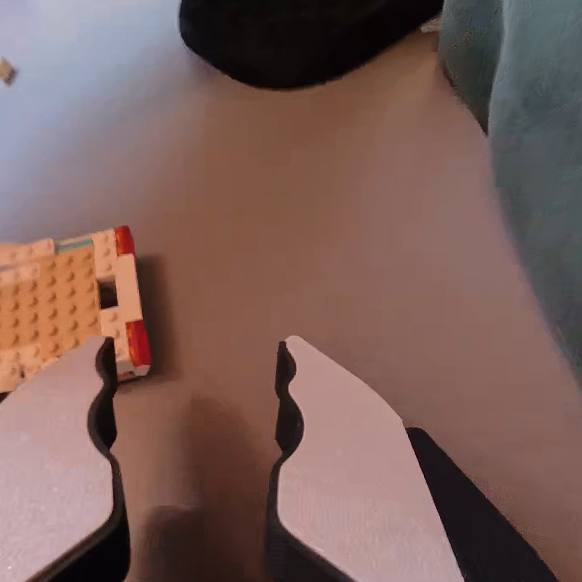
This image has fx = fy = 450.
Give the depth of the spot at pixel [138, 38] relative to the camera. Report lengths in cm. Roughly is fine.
The camera is 31 cm from the spot at pixel [138, 38].
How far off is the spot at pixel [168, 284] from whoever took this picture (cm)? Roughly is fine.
Close to 20 cm.
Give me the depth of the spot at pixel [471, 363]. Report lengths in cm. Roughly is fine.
18 cm from the camera.
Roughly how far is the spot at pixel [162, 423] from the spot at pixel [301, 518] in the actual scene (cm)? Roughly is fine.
It's about 11 cm.
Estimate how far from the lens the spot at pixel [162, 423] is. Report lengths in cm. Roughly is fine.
Estimated at 16 cm.
